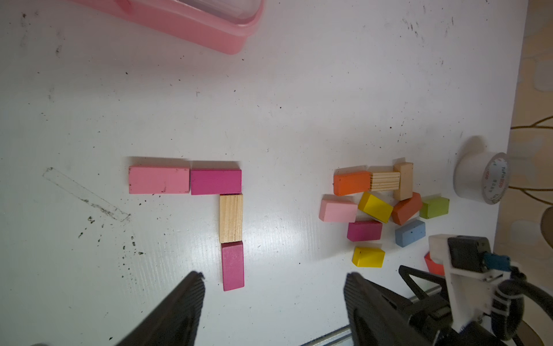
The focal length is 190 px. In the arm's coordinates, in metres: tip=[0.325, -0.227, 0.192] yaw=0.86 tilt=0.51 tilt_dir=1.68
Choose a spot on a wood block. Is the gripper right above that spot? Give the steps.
Wood block: at (231, 202)
Going straight down, the gripper lands at: (230, 201)
Gap right in the picture ≈ 0.001 m
Gap up in the picture ≈ -0.002 m
Picture right, in the arm's axes = (cos(yaw), sin(yaw)) = (cos(0.86), sin(0.86)) = (0.652, 0.758)
Picture up, in the arm's axes = (-sin(yaw), cos(yaw)) = (-0.758, 0.652)
Move = gap right × picture right + gap up × picture up = 0.001 × (0.652, 0.758) + (-0.002) × (-0.758, 0.652) = (0.002, -0.001) m
Target = tip + move = (0.325, -0.227) + (0.002, -0.001) = (0.327, -0.228) m
Distance to move = √(0.002² + (-0.001)²) = 0.002 m
Lined up (within 0.02 m)? 0.002 < 0.02, so yes
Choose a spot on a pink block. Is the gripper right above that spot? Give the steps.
Pink block: at (150, 180)
Going straight down, the gripper lands at: (230, 201)
Gap right in the picture ≈ -0.086 m
Gap up in the picture ≈ 0.029 m
Picture right, in the arm's axes = (cos(yaw), sin(yaw)) = (cos(0.86), sin(0.86)) = (0.652, 0.758)
Picture up, in the arm's axes = (-sin(yaw), cos(yaw)) = (-0.758, 0.652)
Move = gap right × picture right + gap up × picture up = -0.086 × (0.652, 0.758) + 0.029 × (-0.758, 0.652) = (-0.078, -0.046) m
Target = tip + move = (0.325, -0.227) + (-0.078, -0.046) = (0.247, -0.273) m
Distance to move = √((-0.078)² + (-0.046)²) = 0.091 m
Lined up (within 0.02 m)? 0.091 ≥ 0.02, so no
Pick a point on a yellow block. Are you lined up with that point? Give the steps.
Yellow block: at (373, 206)
Going straight down, the gripper lands at: (230, 201)
Gap right in the picture ≈ 0.230 m
Gap up in the picture ≈ -0.025 m
Picture right, in the arm's axes = (cos(yaw), sin(yaw)) = (cos(0.86), sin(0.86)) = (0.652, 0.758)
Picture up, in the arm's axes = (-sin(yaw), cos(yaw)) = (-0.758, 0.652)
Move = gap right × picture right + gap up × picture up = 0.230 × (0.652, 0.758) + (-0.025) × (-0.758, 0.652) = (0.169, 0.158) m
Target = tip + move = (0.325, -0.227) + (0.169, 0.158) = (0.494, -0.069) m
Distance to move = √(0.169² + 0.158²) = 0.231 m
Lined up (within 0.02 m)? 0.231 ≥ 0.02, so no
